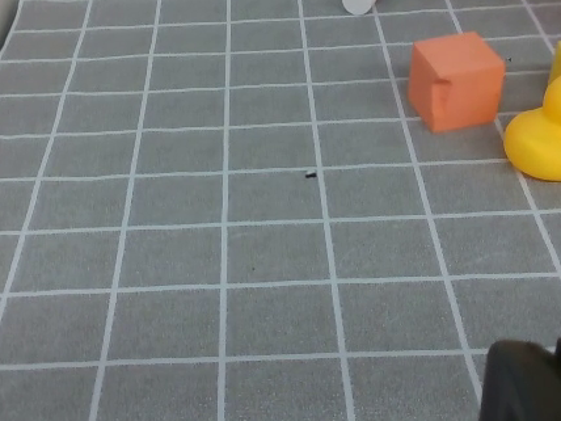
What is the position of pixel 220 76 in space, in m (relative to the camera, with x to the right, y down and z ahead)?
(-0.036, -0.080, 0.470)

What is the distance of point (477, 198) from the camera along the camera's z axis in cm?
38.3

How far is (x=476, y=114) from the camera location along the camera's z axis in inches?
16.60

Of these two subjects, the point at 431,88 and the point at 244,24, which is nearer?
the point at 431,88

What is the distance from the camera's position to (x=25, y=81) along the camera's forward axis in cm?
47.2

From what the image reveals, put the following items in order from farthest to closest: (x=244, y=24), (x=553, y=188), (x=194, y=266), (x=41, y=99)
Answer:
(x=244, y=24), (x=41, y=99), (x=553, y=188), (x=194, y=266)

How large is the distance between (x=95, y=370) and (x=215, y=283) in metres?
0.064

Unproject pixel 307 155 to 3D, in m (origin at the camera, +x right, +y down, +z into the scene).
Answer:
(0.014, -0.029, 0.411)

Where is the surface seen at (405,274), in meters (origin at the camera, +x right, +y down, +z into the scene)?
(0.054, 0.028, 0.347)

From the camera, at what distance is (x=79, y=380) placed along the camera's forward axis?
308 millimetres

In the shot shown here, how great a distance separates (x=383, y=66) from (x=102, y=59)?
0.173m

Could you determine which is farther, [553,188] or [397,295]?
[553,188]

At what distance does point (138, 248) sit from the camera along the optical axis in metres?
0.362

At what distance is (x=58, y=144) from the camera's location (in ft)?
1.388

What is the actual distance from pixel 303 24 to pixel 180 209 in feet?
0.620

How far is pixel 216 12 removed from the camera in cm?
52.9

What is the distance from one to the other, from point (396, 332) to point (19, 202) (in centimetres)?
19.6

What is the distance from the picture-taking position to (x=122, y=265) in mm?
354

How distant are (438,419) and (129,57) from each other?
0.990 ft

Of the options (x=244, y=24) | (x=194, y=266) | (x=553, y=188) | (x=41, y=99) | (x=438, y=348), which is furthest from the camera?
(x=244, y=24)

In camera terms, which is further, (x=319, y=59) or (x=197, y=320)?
(x=319, y=59)

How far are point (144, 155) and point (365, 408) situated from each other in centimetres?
18.6

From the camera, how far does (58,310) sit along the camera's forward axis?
0.335m
